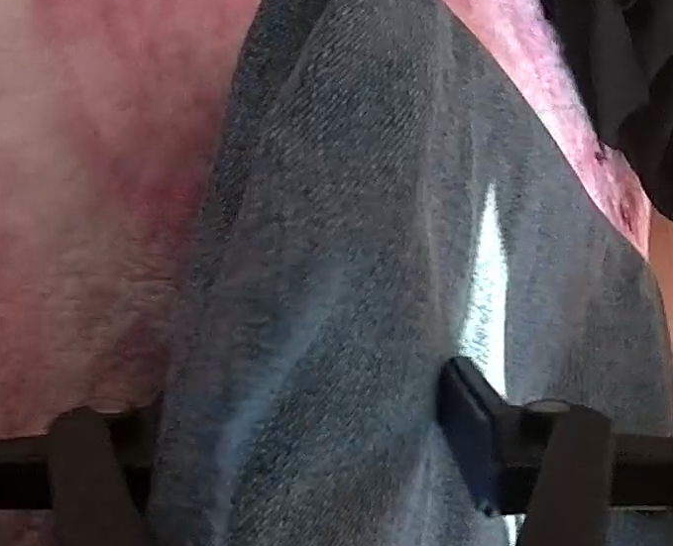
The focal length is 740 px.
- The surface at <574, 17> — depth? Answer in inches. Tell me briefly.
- The range from the camera to the surface at <574, 17> is 15.7 in.
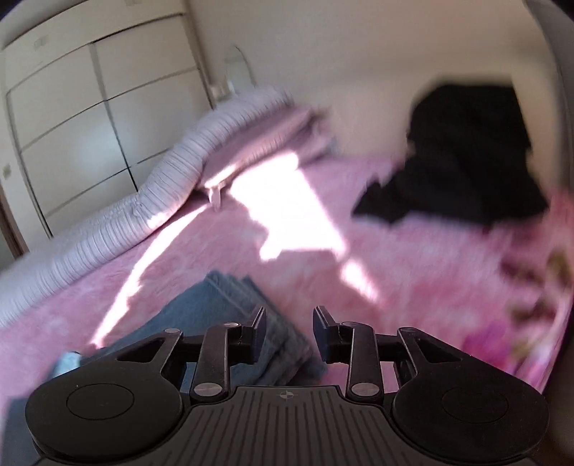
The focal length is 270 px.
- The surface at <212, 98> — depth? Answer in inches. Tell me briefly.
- The range from the camera to the surface at <212, 98> is 68.3 in.
